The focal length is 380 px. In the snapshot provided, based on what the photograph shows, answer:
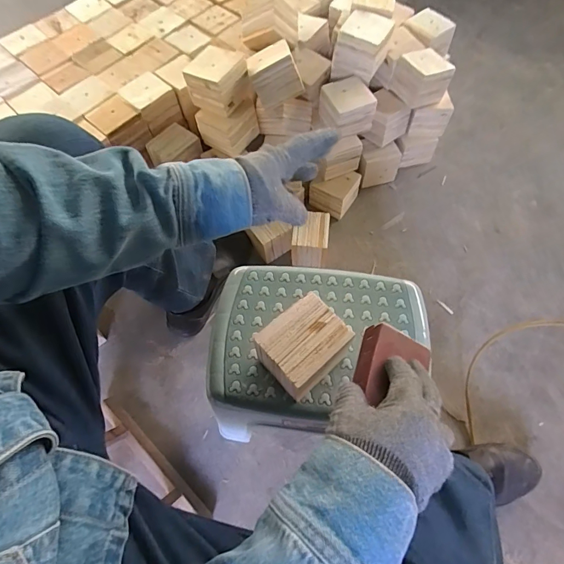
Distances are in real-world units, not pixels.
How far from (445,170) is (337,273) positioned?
70.1 centimetres

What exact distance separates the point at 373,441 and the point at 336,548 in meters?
0.075

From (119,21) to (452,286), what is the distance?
110.0 cm

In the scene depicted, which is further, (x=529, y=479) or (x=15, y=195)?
(x=529, y=479)

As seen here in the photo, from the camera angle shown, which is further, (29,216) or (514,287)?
(514,287)

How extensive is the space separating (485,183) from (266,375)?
872 mm

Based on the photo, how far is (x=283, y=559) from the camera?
0.809ft

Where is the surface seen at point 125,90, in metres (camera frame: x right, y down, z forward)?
(-0.357, -0.436, 0.892)

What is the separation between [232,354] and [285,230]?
0.412 meters

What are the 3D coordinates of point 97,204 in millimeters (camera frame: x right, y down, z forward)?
(-157, -66, 334)

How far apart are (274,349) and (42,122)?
372mm

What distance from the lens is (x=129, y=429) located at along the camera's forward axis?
736 mm

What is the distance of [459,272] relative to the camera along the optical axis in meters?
0.919

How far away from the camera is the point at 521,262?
0.930 metres

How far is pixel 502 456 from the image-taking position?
2.167ft

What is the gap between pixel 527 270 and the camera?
3.021 ft

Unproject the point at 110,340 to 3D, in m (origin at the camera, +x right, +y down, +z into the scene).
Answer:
(-0.371, 0.128, 0.838)

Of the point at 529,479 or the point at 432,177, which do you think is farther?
the point at 432,177

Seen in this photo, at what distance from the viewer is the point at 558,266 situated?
3.042 feet

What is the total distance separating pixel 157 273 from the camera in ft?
2.097

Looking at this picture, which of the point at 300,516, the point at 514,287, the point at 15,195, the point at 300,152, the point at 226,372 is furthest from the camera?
the point at 514,287

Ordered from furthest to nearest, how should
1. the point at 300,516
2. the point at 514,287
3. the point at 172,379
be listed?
the point at 514,287, the point at 172,379, the point at 300,516

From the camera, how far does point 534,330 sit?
84.5cm
